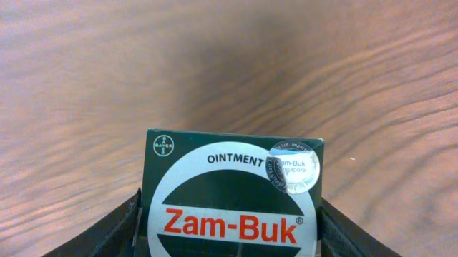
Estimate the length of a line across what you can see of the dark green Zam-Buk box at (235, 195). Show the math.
Physical size ≈ 6.0 cm
Edge pixels: (142, 192), (320, 199)
Size in the image = √((320 − 142)² + (199 − 192)²) = 178 px
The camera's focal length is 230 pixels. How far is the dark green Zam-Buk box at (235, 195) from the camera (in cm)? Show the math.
Distance from the camera = focal length × physical size / size in the image = 230 × 6.0 / 178 = 7.8 cm
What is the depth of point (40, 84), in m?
0.176
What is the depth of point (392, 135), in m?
0.156
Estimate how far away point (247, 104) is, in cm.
16.4
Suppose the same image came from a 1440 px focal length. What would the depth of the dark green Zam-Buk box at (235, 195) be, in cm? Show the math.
Distance from the camera = focal length × physical size / size in the image = 1440 × 6.0 / 178 = 48.5 cm
